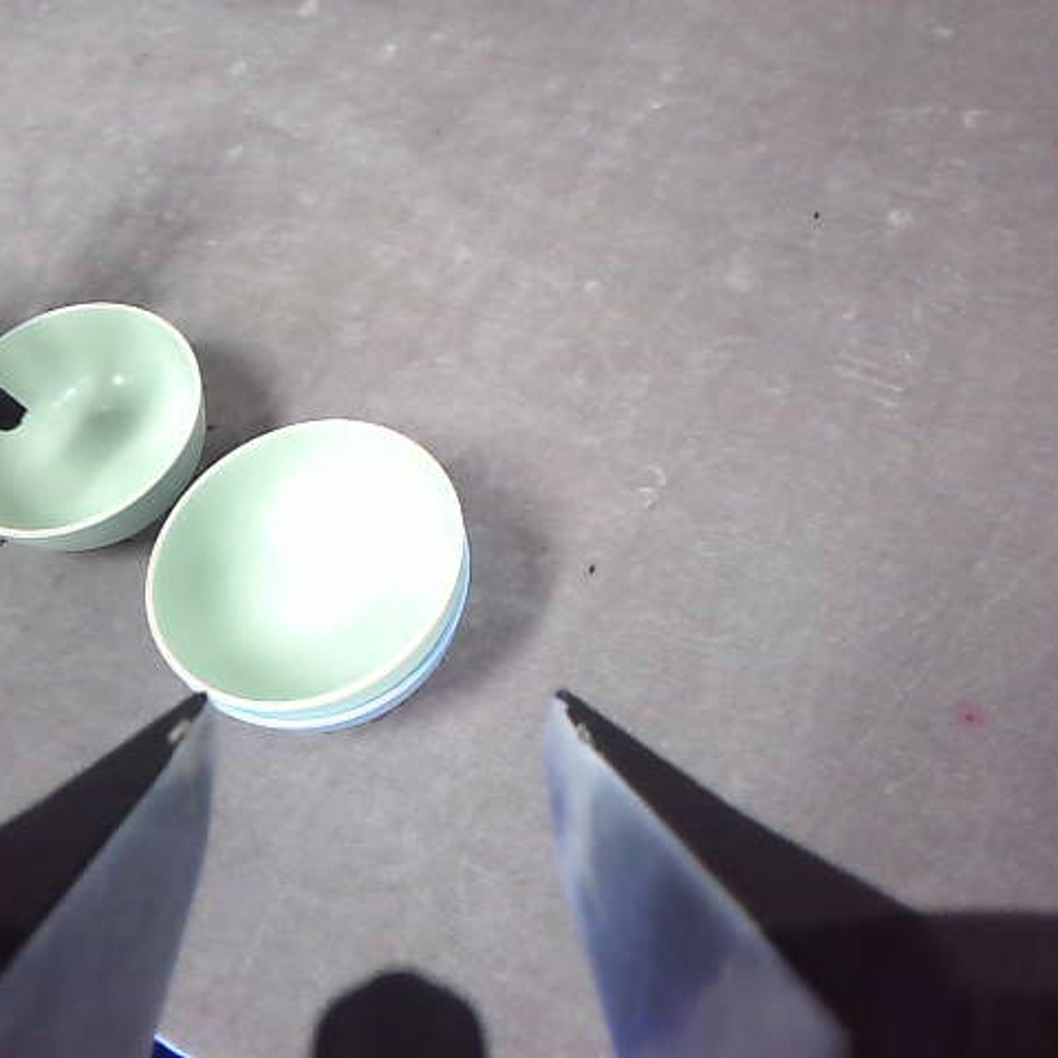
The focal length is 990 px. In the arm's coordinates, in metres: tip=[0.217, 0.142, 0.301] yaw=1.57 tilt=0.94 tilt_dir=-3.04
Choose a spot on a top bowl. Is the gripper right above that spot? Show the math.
Top bowl: pixel (98, 461)
Going straight down, the gripper lands at: (478, 1005)
Error right in the image ≈ -0.187 m
Error up in the image ≈ 0.257 m
Image right, in the arm's axes = (cos(yaw), sin(yaw)) = (cos(1.57), sin(1.57)) = (0.001, 1.000)
Image up, in the arm's axes = (-sin(yaw), cos(yaw)) = (-1.000, 0.001)
Move = error right × image right + error up × image up = -0.187 × (0.001, 1.000) + 0.257 × (-1.000, 0.001) = (-0.257, -0.187) m
Target = tip + move = (0.217, 0.142) + (-0.257, -0.187) = (-0.040, -0.045) m
Distance to move = √((-0.257)² + (-0.187)²) = 0.318 m
Lined up (within 0.02 m)? 0.318 ≥ 0.02, so no
